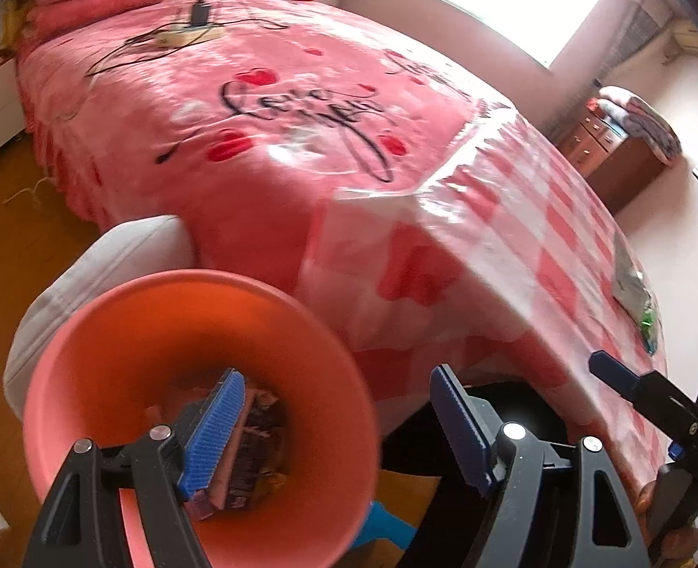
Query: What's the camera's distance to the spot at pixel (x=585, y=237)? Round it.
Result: 30 centimetres.
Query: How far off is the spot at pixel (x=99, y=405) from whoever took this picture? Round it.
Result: 14 centimetres.
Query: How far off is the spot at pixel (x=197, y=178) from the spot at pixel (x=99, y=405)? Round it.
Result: 23 centimetres.
